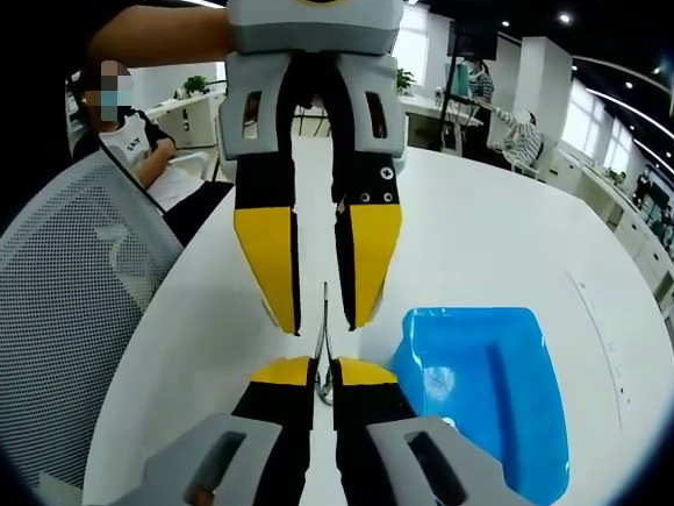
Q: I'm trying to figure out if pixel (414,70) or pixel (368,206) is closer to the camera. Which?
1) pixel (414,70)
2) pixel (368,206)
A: 2)
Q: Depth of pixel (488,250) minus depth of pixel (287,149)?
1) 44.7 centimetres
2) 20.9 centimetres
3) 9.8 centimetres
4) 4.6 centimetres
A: 2)
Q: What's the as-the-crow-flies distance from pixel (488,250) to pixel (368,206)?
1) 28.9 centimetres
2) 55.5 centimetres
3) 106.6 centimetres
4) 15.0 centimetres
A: 1)
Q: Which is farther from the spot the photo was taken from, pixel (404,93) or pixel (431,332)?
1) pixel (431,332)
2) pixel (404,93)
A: 2)
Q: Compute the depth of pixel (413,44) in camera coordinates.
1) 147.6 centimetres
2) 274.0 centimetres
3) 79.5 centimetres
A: 2)
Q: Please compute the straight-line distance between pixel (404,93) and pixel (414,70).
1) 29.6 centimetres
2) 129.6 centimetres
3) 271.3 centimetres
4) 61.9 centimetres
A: 2)
